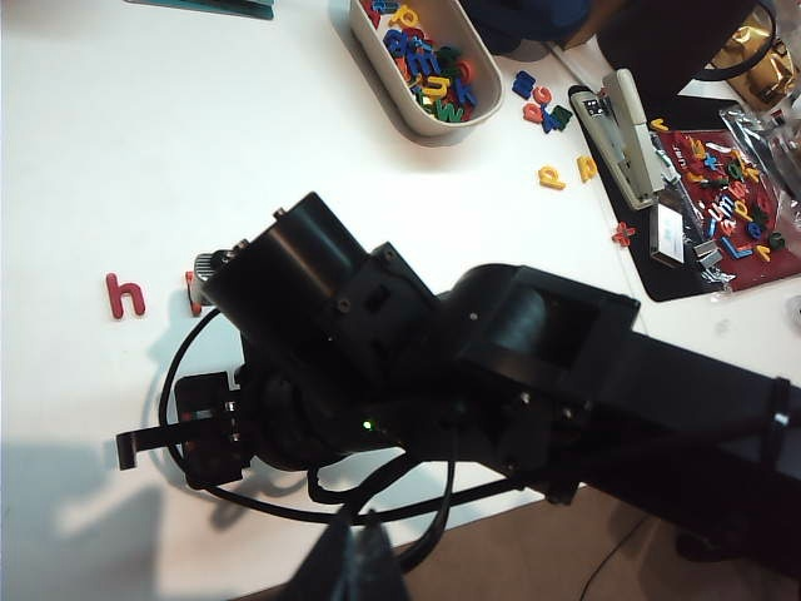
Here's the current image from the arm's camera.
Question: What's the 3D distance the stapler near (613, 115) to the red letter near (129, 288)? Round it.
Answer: 22 in

